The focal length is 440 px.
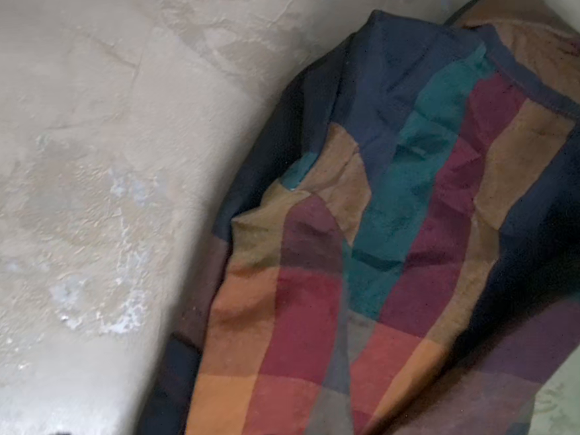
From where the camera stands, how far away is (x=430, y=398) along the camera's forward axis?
297 millimetres

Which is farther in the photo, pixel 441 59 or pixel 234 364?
pixel 441 59

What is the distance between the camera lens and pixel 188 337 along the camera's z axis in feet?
0.684

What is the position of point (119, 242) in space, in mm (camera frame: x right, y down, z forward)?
(-80, 11, 195)

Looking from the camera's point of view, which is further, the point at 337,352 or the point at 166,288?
the point at 337,352

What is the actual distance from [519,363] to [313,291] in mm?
142

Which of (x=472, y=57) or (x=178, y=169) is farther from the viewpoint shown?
(x=472, y=57)

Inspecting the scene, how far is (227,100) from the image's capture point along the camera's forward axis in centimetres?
21.2

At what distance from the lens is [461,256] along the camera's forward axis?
0.293 m

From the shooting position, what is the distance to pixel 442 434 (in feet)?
0.976

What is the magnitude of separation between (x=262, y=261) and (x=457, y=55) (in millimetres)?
131

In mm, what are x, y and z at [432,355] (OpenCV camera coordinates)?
(78, 76, 298)

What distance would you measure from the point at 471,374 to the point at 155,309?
19.0cm

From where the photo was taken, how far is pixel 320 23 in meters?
0.233

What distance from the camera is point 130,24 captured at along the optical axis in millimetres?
180

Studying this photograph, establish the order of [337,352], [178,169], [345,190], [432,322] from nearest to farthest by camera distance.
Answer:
[178,169] < [345,190] < [337,352] < [432,322]

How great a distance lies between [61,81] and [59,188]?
0.043m

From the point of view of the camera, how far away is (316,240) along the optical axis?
0.231 metres

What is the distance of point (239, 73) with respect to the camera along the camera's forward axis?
8.39 inches

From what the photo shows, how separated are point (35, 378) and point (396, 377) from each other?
0.202 metres

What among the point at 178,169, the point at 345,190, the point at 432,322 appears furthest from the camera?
the point at 432,322

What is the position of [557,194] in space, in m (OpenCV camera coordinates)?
(0.154, -0.014, 0.326)

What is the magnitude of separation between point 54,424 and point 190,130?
0.148 metres
